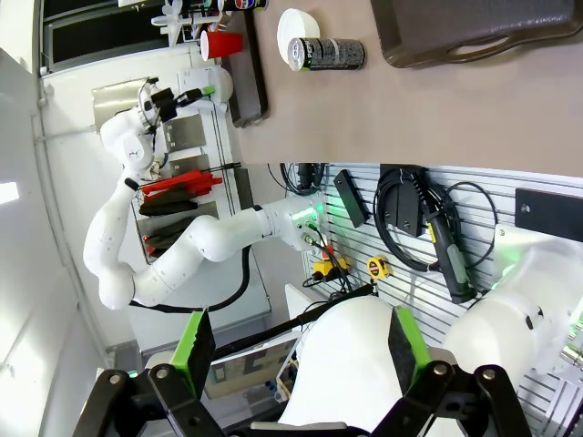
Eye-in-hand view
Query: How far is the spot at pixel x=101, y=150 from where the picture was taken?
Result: 3.77 metres.
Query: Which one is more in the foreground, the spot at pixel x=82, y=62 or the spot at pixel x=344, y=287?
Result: The spot at pixel x=344, y=287.
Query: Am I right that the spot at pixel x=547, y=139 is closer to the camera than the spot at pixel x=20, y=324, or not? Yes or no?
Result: Yes.
